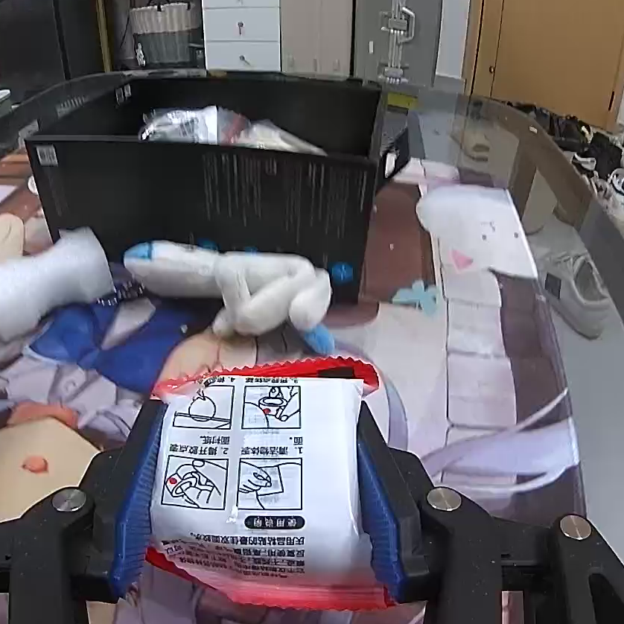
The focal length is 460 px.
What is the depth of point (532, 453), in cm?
15.0
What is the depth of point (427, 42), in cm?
150.8
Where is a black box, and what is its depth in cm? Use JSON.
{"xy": [223, 196], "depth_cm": 19.8}
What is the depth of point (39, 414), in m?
0.17
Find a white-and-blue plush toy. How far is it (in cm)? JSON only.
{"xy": [263, 291], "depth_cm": 18.4}
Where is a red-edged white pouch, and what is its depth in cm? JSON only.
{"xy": [255, 509], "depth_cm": 8.9}
